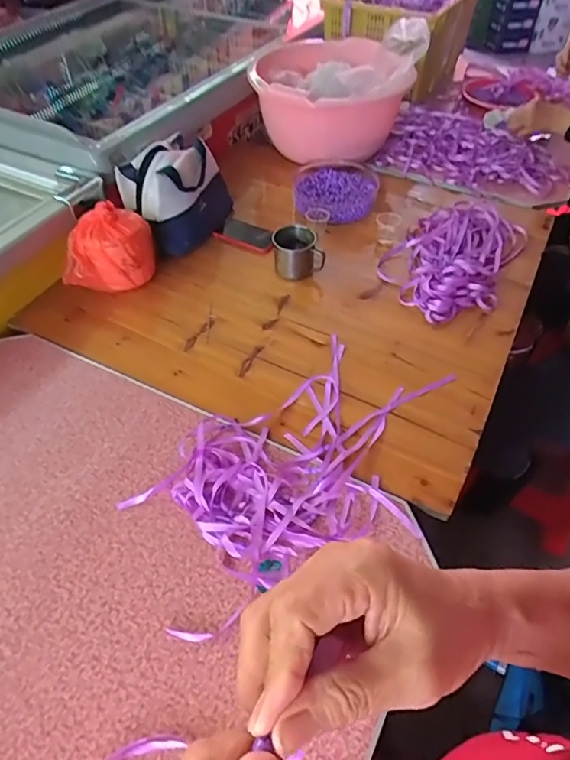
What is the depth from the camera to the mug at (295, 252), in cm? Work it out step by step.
Edge pixels: (297, 224), (297, 281)
Actual size parallel to the image plane: about 11.6 cm
Size in the image = 281 - 224 = 57 px
Focal length: about 520 px
Depth = focal length * actual size / size in the image = 520 * 11.6 / 57 = 105.8 cm
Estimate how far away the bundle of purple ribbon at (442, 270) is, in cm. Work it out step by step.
Edge pixels: (496, 211), (424, 319)
Actual size parallel to the image plane: about 26.7 cm
Size in the image = sqrt((496 - 424)^2 + (319 - 211)^2) = 130 px
Depth = focal length * actual size / size in the image = 520 * 26.7 / 130 = 106.8 cm
